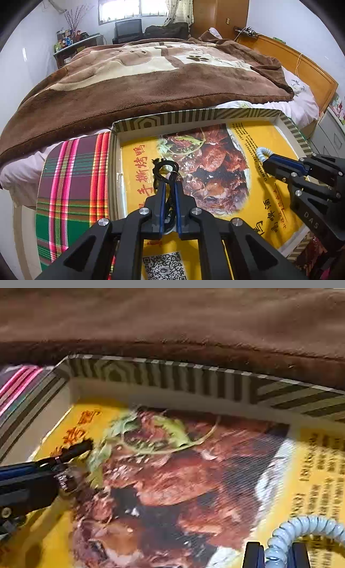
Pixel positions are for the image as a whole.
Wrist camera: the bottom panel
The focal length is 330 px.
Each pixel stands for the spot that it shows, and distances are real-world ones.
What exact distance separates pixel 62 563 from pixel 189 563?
0.070m

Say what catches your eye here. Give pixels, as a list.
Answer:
- pale blue coil bracelet (329, 535)

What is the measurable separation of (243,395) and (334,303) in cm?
30.7

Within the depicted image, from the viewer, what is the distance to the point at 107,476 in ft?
0.635

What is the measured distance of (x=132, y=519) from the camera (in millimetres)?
169

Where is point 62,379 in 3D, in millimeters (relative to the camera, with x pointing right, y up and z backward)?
(-87, 38, -247)

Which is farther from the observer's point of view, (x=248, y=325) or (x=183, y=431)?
(x=248, y=325)

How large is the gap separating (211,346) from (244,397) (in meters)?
0.160

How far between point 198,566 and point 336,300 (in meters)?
0.415

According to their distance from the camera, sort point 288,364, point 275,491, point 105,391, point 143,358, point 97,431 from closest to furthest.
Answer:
point 275,491 → point 97,431 → point 105,391 → point 288,364 → point 143,358

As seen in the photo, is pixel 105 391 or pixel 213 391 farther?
pixel 105 391

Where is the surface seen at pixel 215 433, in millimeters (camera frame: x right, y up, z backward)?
(26, -3, -201)

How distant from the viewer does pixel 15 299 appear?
1.723ft

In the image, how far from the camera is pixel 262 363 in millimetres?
313

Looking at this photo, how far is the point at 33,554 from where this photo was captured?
16.7 centimetres

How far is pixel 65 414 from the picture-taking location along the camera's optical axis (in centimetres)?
25.2

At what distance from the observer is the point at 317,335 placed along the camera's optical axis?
35.1cm

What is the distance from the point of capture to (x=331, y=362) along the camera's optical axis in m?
0.301
